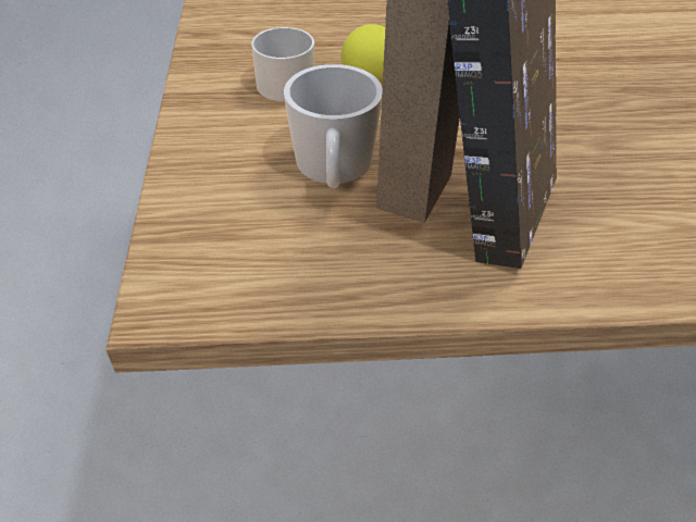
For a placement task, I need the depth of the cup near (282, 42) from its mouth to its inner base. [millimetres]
36
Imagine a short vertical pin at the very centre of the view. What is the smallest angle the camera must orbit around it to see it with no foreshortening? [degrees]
46
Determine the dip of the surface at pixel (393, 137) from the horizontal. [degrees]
90
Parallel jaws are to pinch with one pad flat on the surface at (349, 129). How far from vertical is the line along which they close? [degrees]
86
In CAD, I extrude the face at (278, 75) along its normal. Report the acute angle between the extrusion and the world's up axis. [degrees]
89
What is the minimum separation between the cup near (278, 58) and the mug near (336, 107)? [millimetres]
59
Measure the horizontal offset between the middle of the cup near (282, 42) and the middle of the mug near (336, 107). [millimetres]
123
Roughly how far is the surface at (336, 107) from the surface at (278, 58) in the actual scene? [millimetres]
77
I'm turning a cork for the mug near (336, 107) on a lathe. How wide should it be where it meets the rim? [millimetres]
67
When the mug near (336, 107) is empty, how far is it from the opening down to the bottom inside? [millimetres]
64
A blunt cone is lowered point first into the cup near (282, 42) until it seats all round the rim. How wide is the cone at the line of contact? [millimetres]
53
